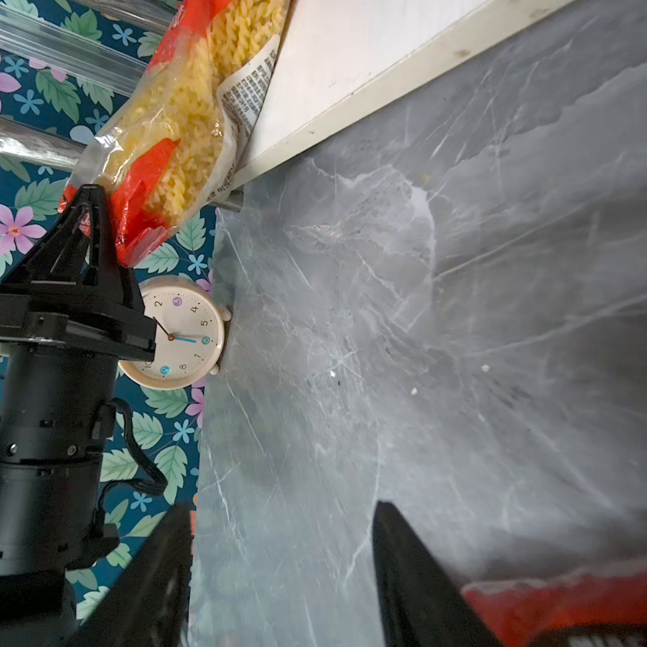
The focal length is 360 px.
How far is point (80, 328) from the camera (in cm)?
18.4
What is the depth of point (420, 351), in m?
0.18
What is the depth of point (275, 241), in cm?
34.8
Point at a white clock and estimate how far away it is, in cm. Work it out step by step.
Location: (180, 306)
Endpoints: (162, 389), (191, 281)
Span in pixels = √((191 − 162)² + (389 − 281)²) = 112 px
True span ≈ 13.0 cm
Depth = focal length × true span / span in pixels = 360 × 13.0 / 112 = 41.8 cm
